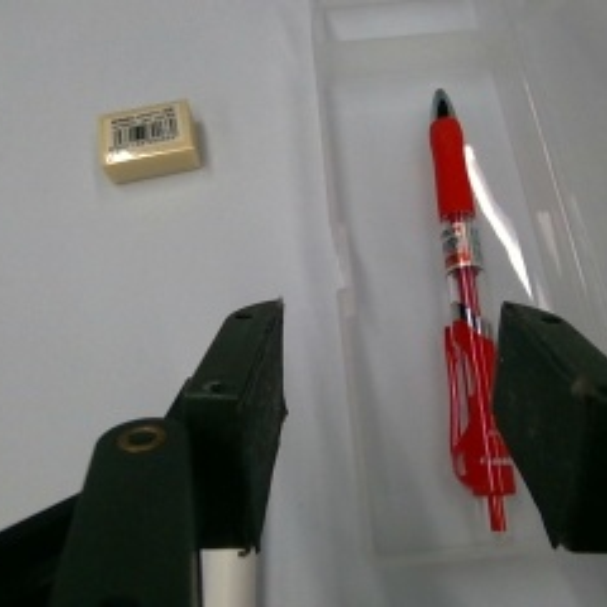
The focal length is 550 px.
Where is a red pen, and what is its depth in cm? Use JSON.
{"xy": [484, 466], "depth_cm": 14.8}
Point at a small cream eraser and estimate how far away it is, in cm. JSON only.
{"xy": [147, 147], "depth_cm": 18.9}
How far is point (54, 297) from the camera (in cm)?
18.2
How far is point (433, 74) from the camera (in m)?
0.213
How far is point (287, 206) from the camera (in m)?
0.192
